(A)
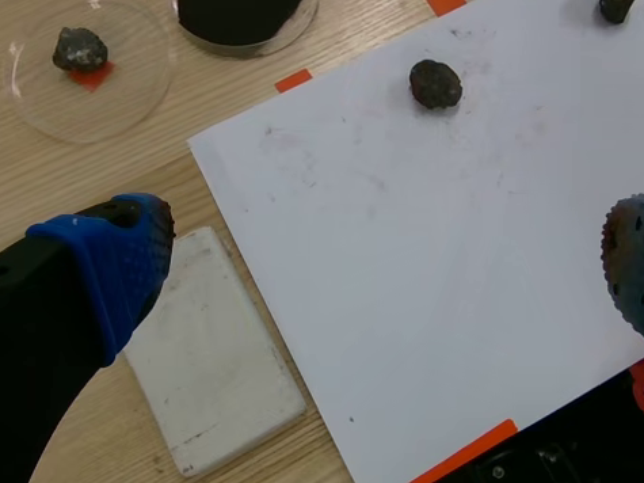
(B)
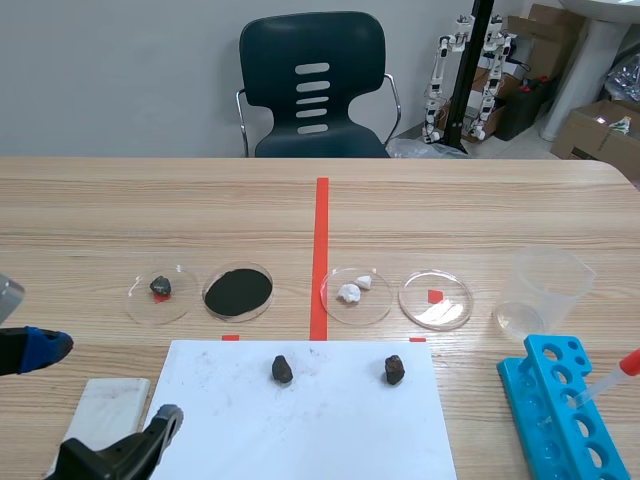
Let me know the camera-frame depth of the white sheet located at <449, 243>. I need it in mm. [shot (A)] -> 266
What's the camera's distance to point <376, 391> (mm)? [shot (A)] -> 251
